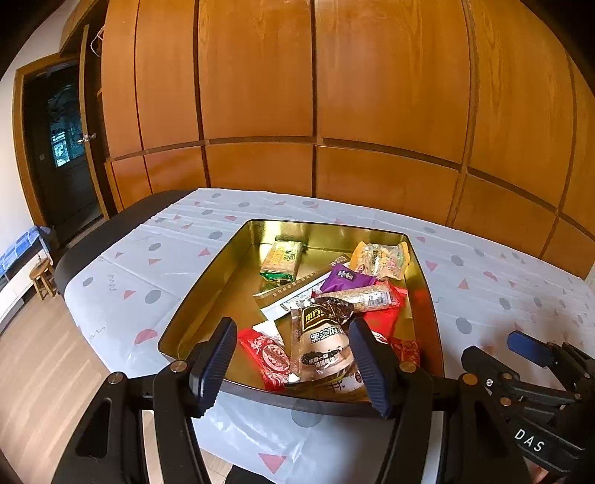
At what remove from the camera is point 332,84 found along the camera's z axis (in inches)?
16.66

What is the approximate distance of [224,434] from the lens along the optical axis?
165 millimetres

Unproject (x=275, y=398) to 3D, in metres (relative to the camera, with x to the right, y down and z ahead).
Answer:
(-0.014, 0.115, 0.165)

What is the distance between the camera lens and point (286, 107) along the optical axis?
496 mm

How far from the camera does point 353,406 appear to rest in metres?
0.15

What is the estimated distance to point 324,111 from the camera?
47.3 centimetres

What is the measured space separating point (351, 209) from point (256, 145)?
0.32m

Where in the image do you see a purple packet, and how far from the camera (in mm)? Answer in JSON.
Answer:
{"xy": [346, 279], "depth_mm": 294}

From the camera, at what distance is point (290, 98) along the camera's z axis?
1.570 feet

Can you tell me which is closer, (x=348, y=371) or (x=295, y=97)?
(x=348, y=371)

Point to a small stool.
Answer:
(43,276)

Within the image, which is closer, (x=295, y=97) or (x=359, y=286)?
(x=359, y=286)

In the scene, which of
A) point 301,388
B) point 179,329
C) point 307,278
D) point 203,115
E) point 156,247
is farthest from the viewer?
point 203,115

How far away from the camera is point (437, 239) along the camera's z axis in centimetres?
43.0

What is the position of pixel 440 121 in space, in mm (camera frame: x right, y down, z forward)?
(339, -317, 373)

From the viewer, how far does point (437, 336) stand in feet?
0.61

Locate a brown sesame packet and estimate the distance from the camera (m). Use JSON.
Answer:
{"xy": [324, 346], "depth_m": 0.191}

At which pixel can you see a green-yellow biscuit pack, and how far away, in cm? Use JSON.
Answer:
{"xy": [281, 261], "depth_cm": 33.7}

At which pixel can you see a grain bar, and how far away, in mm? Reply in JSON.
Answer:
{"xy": [364, 300], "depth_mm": 254}

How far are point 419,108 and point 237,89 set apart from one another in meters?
0.48

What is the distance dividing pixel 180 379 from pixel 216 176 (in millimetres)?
746

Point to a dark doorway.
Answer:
(63,149)

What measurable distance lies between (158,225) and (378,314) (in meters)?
0.54
